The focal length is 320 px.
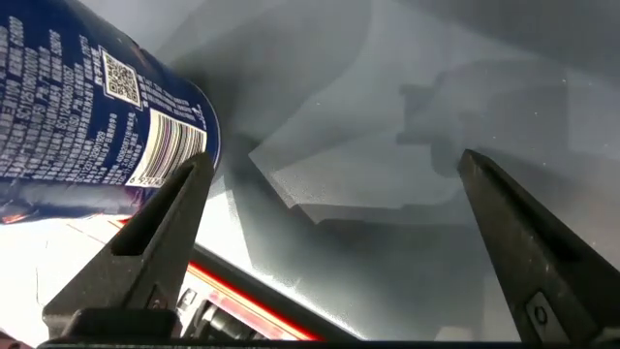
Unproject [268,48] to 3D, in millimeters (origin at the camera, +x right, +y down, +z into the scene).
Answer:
(-19, -58, 145)

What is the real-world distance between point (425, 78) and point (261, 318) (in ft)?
0.401

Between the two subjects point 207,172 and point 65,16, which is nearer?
point 65,16

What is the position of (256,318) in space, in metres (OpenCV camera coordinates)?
(-0.023, 0.059, 0.135)

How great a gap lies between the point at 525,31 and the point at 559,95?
0.030 metres

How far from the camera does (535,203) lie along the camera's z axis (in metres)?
0.092

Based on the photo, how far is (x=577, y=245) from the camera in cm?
8.0

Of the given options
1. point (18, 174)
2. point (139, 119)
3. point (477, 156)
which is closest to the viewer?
point (18, 174)

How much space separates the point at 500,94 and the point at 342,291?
102mm

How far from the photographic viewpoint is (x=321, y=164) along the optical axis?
0.445 ft

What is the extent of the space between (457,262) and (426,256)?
0.012m

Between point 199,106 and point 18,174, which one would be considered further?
point 199,106

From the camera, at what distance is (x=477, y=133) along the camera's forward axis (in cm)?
12.9

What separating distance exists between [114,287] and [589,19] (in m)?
0.186

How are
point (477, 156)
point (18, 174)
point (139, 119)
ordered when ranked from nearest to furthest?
point (18, 174) → point (139, 119) → point (477, 156)

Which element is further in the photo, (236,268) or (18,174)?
(236,268)

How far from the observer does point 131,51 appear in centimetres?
9.1

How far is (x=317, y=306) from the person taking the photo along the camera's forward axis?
130mm

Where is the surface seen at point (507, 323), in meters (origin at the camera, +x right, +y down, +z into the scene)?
(0.073, 0.055, 0.121)

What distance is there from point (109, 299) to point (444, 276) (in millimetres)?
111

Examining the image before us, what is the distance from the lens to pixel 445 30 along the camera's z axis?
0.135m

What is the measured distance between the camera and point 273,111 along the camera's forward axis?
0.141 m

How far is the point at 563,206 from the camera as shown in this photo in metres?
0.123
